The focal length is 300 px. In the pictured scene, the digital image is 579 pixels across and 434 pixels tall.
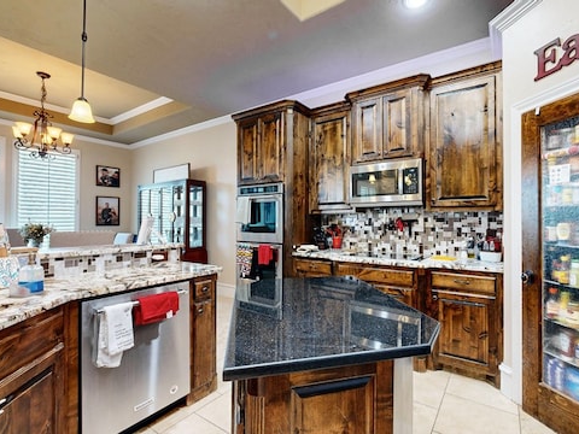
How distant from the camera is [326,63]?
3.26m

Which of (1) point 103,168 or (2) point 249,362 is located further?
(1) point 103,168

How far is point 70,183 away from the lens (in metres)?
6.26

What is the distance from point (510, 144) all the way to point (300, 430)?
2.26m

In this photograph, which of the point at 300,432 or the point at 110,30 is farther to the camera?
the point at 110,30

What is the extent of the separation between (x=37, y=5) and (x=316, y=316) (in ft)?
10.4

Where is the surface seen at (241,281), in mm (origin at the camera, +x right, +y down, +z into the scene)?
(-575, 814, 3913)

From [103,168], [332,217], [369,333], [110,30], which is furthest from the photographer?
[103,168]

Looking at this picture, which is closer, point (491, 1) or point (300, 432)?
point (300, 432)

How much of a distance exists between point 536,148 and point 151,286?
261cm

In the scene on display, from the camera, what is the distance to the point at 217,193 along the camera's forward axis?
5287mm

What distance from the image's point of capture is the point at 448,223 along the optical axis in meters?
2.94

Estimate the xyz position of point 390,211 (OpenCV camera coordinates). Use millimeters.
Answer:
(1156, -61, 3342)

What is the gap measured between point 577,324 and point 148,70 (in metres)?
4.41

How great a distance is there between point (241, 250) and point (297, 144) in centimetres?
149

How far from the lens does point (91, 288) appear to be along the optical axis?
1.72m

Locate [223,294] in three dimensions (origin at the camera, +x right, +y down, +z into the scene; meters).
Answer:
(-1.05, 1.28, 5.14)

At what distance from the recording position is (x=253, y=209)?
3.91 m

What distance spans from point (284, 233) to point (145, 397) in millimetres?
1986

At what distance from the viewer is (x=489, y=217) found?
106 inches

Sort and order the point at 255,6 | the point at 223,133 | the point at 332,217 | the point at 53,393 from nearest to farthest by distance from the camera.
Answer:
1. the point at 53,393
2. the point at 255,6
3. the point at 332,217
4. the point at 223,133

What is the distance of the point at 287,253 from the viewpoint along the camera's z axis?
3.52 metres

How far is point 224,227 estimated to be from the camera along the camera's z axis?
17.0 ft
